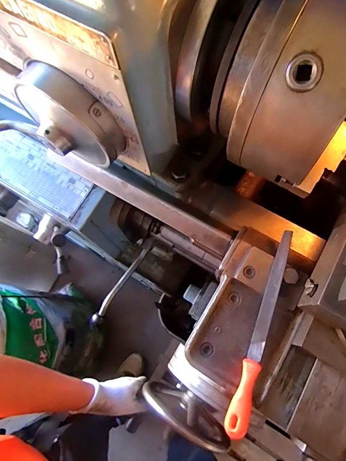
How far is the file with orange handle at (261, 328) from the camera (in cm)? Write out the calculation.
Endpoints: (284, 231), (232, 440)
Physical span ≈ 30.7 cm
Apparent span = sqrt((284 - 232)^2 + (440 - 231)^2) = 215 px
Focal length ≈ 290 px
Distance = focal length * physical span / apparent span = 290 * 30.7 / 215 = 41.4 cm
